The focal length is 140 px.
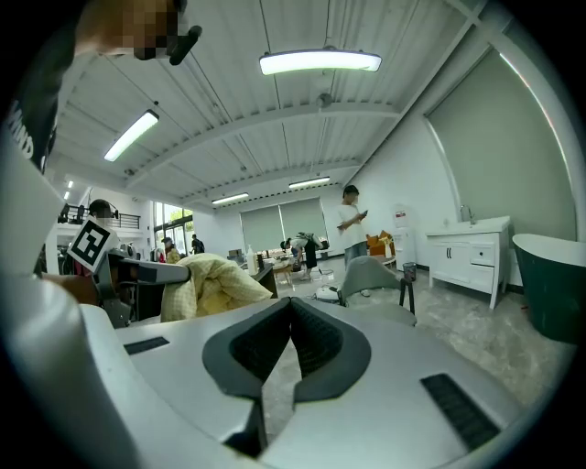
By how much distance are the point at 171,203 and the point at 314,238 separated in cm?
413.9

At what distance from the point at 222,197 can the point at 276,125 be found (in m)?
3.066

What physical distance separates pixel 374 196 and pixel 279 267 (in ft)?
9.792

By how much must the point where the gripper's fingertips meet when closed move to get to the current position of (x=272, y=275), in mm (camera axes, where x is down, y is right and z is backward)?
(554, -298, -1806)

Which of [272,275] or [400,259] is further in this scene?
[400,259]

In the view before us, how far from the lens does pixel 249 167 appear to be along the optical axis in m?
3.004

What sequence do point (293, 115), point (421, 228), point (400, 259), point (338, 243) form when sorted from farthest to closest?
point (338, 243) → point (400, 259) → point (421, 228) → point (293, 115)

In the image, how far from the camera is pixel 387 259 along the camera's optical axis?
1.873m

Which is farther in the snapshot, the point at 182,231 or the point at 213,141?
the point at 182,231

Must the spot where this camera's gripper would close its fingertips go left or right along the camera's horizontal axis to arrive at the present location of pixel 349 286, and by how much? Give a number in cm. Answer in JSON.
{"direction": "right", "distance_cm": 42.2}

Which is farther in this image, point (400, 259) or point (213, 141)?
point (400, 259)

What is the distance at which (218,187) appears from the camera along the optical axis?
11.560 ft

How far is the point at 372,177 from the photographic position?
3161mm

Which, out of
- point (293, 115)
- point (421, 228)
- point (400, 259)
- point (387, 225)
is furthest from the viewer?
point (387, 225)

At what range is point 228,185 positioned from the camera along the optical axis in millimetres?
3509

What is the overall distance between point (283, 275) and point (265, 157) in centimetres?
313.2

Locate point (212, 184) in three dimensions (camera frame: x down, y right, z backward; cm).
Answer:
(-131.3, -220.3, -335.2)

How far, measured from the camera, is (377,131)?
220.3cm

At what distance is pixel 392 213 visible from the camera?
7.817 ft

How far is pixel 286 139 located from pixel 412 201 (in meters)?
2.621

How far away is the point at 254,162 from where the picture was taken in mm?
2861

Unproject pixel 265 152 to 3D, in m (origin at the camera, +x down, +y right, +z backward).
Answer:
(-1.653, -0.572, -2.591)

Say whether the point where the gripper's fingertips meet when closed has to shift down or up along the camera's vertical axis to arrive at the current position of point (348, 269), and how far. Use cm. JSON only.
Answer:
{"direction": "down", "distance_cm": 24.7}

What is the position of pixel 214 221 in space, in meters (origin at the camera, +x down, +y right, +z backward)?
(-0.452, -3.100, -4.993)

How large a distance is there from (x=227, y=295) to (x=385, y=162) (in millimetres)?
3550

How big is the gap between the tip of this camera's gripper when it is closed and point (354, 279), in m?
1.069

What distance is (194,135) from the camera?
1605 mm
